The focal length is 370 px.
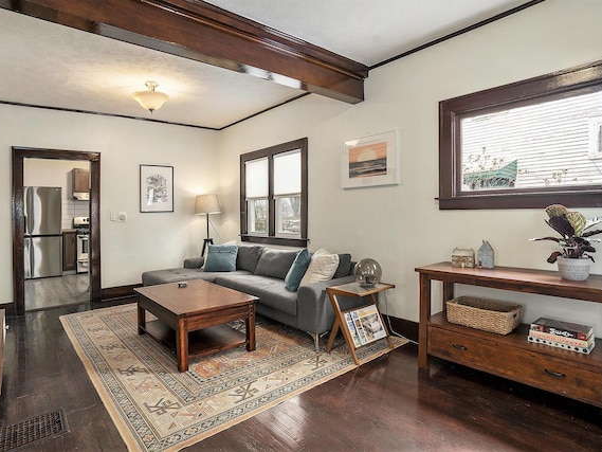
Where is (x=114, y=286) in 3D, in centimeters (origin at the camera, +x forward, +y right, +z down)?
(517, -269, 87)

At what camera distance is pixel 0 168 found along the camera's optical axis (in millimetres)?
4327

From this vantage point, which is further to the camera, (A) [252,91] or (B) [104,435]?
(A) [252,91]

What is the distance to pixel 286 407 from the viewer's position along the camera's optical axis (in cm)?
229

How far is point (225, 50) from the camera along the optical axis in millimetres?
2696

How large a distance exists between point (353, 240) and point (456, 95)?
167 centimetres

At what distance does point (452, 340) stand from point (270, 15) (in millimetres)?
2710

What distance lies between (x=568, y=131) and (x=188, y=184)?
16.2 feet

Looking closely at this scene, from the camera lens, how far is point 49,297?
526 cm

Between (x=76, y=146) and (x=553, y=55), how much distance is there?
529 centimetres

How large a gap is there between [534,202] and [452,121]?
92 centimetres

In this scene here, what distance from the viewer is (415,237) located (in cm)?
336

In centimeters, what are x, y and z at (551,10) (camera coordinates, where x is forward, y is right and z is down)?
(257, 171, -147)

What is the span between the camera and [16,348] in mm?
3254

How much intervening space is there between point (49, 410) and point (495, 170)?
3518mm

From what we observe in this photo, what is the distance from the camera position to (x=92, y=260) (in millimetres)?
4989

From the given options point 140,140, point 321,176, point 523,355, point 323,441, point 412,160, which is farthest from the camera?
point 140,140

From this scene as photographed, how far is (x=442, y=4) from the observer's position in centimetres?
262

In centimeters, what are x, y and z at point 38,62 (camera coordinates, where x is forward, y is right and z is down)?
(332, -245, -152)

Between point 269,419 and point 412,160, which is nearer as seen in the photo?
point 269,419

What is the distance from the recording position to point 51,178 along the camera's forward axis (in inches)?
285

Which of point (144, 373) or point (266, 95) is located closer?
point (144, 373)

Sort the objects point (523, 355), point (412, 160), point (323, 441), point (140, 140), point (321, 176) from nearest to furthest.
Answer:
point (323, 441), point (523, 355), point (412, 160), point (321, 176), point (140, 140)
